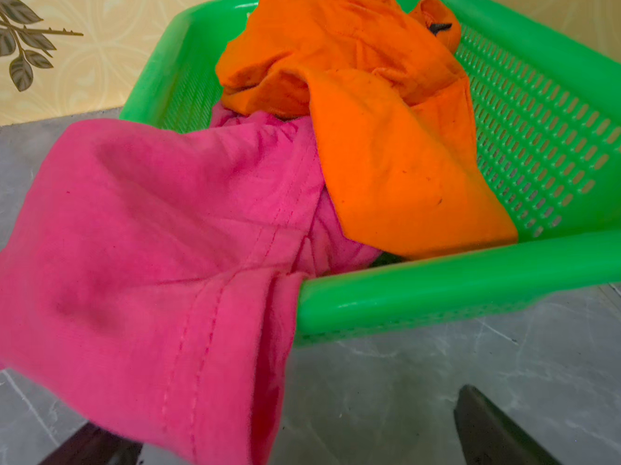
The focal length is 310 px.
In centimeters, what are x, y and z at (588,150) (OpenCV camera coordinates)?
(15.0, -4.2, 18.2)

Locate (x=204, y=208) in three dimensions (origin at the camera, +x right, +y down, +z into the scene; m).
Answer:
(-0.053, -0.011, 0.151)

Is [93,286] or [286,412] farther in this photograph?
[286,412]

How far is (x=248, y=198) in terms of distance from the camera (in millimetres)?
171

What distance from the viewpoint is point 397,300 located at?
104 mm

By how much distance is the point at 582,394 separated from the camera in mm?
174

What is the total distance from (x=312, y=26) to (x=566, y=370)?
0.888 feet

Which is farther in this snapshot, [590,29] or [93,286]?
[590,29]

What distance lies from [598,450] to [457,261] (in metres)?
0.128

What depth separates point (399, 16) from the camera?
0.841 ft

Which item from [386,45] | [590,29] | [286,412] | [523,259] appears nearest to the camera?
[523,259]

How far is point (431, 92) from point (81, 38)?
0.434 meters

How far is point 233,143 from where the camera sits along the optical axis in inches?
6.85

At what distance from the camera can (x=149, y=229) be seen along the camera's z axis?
10.8 cm

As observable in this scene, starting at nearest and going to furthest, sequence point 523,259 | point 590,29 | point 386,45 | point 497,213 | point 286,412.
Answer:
point 523,259, point 286,412, point 497,213, point 386,45, point 590,29

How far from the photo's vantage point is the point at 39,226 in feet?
0.314

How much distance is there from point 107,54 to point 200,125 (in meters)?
0.261

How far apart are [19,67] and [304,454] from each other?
54.0cm

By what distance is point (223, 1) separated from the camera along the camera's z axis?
0.331 m

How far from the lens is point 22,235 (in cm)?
9.6

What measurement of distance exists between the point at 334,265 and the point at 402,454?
0.089 meters

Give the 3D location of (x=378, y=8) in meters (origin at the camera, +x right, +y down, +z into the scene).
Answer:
(0.055, -0.173, 0.260)

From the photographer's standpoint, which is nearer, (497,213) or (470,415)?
(470,415)
